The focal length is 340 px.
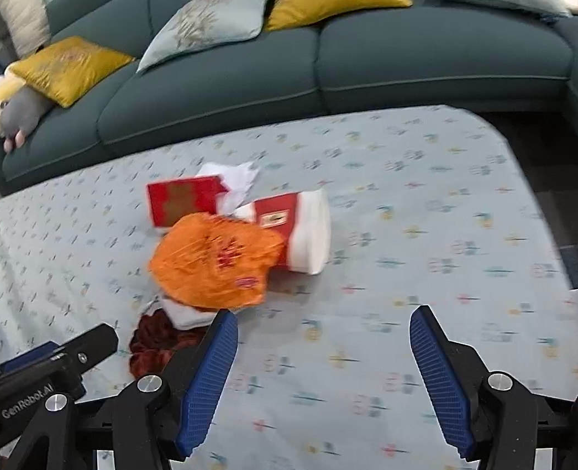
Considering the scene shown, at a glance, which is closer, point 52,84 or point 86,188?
point 86,188

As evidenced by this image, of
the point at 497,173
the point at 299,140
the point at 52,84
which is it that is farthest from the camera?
the point at 52,84

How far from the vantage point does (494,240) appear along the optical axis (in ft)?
0.892

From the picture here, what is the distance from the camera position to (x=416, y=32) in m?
0.693

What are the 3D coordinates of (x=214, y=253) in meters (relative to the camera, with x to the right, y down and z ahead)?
(-0.064, 0.016, 0.290)

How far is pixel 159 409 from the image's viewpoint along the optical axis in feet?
0.244

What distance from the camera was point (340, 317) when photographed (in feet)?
0.893

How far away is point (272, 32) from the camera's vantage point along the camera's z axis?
0.863 m

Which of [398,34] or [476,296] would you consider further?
[398,34]

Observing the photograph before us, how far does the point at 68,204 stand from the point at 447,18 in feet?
3.138

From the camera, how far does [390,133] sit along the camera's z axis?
40.1 centimetres

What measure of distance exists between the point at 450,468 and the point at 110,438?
0.703 feet

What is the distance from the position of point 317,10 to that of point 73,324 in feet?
3.118

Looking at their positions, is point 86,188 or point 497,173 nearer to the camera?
point 497,173

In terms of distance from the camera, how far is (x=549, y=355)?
19.5cm

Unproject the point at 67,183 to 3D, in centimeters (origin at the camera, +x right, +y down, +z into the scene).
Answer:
(-43.6, -9.6, 56.3)

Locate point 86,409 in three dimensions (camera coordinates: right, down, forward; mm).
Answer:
(-58, 48, 74)

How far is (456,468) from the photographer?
17.2 cm

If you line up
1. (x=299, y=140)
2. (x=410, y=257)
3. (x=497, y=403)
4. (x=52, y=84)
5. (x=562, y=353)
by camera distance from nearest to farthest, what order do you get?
1. (x=497, y=403)
2. (x=562, y=353)
3. (x=410, y=257)
4. (x=299, y=140)
5. (x=52, y=84)

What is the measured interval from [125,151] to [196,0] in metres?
0.569

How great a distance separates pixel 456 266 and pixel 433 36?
0.685 m

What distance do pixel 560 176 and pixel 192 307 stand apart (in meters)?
1.066

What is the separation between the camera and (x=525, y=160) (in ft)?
2.846
